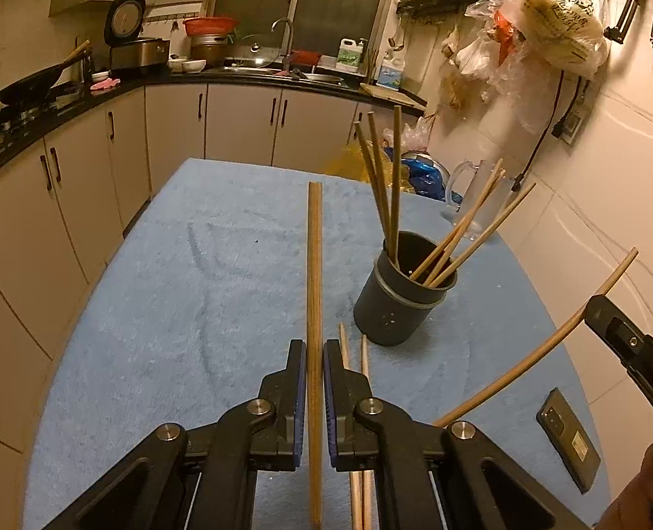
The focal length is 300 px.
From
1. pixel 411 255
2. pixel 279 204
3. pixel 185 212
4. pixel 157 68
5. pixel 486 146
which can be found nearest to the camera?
pixel 411 255

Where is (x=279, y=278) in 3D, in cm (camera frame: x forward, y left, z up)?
(35.0, 5.6, -1.6)

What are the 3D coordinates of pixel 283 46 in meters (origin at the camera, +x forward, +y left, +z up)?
(1.499, 0.259, 1.410)

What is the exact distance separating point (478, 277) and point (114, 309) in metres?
0.525

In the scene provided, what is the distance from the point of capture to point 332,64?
1.600 m

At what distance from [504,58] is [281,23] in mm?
1445

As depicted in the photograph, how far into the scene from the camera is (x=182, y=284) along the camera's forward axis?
1.002 feet

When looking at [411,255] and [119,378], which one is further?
[411,255]

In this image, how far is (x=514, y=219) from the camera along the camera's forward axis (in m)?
0.707

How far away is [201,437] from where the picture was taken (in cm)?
6.6

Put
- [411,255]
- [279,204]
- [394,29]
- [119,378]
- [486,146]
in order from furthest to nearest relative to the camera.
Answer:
1. [394,29]
2. [486,146]
3. [279,204]
4. [411,255]
5. [119,378]

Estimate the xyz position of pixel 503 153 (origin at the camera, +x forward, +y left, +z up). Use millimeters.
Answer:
(748, -553, 348)

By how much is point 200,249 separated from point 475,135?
994 millimetres

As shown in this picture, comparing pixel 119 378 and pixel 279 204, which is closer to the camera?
pixel 119 378

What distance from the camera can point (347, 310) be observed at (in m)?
0.338

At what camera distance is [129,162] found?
117.0cm

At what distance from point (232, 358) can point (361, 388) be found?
0.204m

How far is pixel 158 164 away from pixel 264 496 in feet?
5.566

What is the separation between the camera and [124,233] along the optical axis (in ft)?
4.169

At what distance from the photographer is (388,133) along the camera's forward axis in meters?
1.243

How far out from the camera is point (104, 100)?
0.789 metres

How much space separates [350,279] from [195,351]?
21.0 centimetres

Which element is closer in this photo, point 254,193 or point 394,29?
point 254,193
